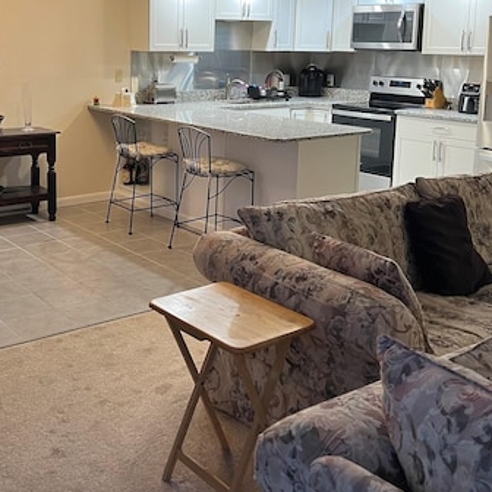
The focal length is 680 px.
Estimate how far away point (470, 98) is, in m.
6.17
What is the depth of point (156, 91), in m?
6.65
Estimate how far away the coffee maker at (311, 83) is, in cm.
762.5
